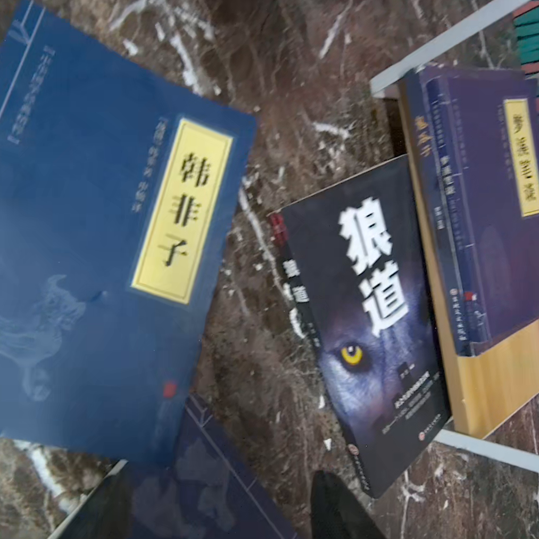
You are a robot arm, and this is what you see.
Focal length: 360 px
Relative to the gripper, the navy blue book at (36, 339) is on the left.
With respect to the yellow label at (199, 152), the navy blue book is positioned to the left in the frame.
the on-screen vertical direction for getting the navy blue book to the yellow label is up
